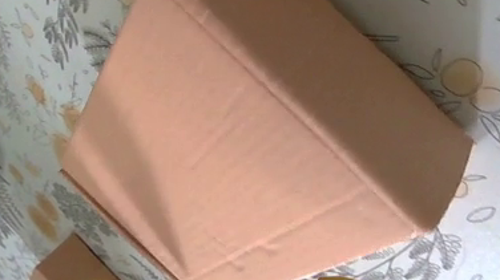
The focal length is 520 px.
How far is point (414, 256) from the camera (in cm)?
20.3
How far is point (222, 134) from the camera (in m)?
0.156
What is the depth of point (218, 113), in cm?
15.2
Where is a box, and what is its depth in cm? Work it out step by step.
Position in the image: (251, 141)
Endpoints: (126, 21), (366, 252)
Apparent span = √((366 − 126)² + (252 − 21)²) = 333 px
Physical span ≈ 9.6 cm
Distance from the camera = focal length × physical span ÷ apparent span = 520 × 9.6 ÷ 333 = 15.0 cm
